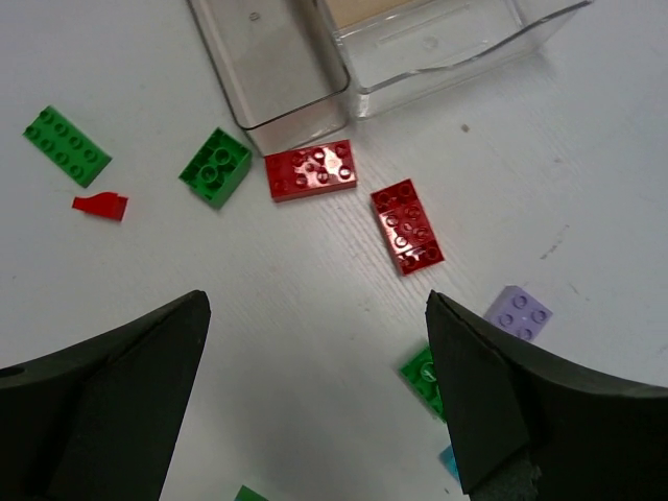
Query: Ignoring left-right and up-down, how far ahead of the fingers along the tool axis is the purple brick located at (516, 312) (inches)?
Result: 2.6 inches.
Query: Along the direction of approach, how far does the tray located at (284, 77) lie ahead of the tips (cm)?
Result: Looks like 23.0 centimetres.
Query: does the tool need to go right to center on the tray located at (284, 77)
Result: No.
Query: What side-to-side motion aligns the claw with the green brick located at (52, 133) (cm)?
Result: Probably 21.6 centimetres left.
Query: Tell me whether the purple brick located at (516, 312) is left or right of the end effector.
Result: Pretty sure it's right.
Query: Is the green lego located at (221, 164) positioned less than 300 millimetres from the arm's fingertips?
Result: Yes.
